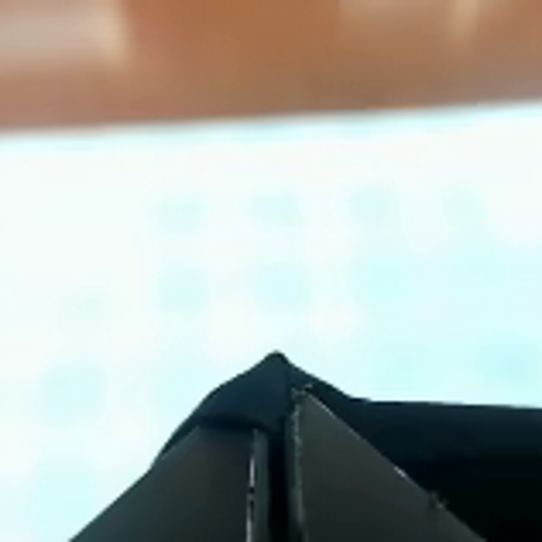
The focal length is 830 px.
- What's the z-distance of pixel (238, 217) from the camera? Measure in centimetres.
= 64.3
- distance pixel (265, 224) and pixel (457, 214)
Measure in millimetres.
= 150
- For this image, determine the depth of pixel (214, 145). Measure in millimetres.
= 675
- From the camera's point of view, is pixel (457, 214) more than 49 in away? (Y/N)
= N
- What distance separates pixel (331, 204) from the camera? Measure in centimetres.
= 64.8
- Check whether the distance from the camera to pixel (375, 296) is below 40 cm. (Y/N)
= N
